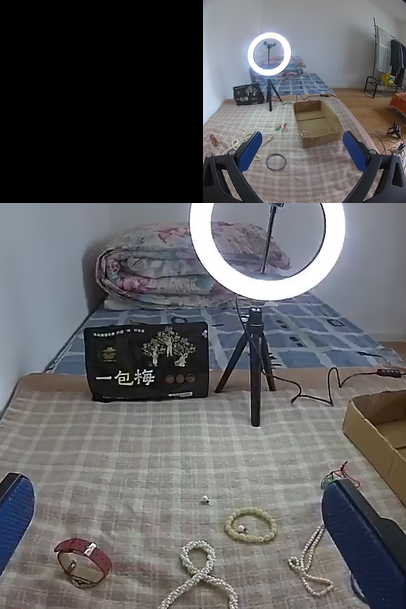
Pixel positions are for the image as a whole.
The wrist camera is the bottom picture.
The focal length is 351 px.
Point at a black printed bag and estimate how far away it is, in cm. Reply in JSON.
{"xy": [145, 363], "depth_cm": 65.2}
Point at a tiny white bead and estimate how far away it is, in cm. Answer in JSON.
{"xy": [204, 500], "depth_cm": 43.5}
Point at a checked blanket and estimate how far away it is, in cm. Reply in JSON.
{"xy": [117, 452], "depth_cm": 53.0}
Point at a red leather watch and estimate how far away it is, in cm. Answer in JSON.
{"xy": [82, 559], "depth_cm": 31.4}
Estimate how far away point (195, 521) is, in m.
0.404
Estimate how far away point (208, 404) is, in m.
0.659
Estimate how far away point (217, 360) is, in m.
0.889
